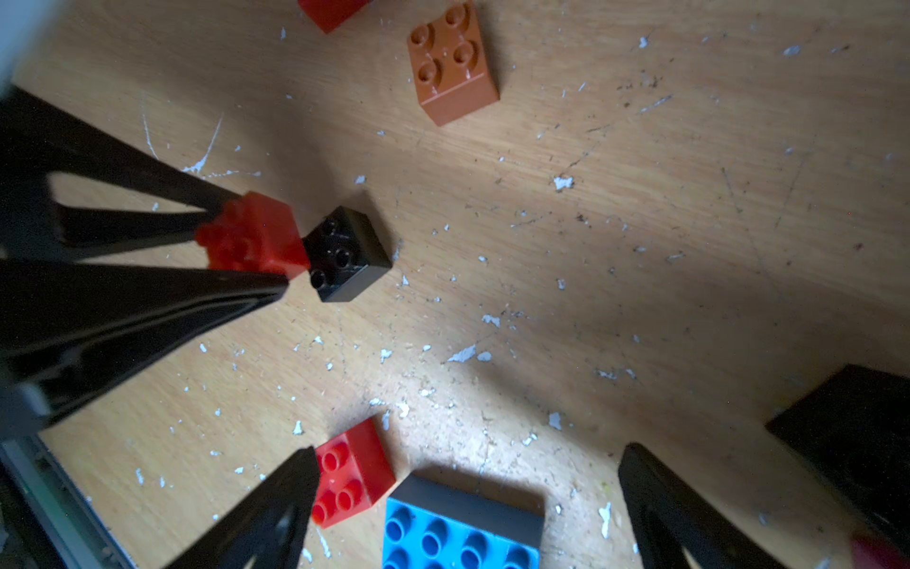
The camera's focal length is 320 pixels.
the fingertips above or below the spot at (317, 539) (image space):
above
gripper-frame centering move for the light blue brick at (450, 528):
5 millimeters to the left / 48 millimeters down
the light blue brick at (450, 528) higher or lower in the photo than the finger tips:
lower
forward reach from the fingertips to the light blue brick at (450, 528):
8 millimeters
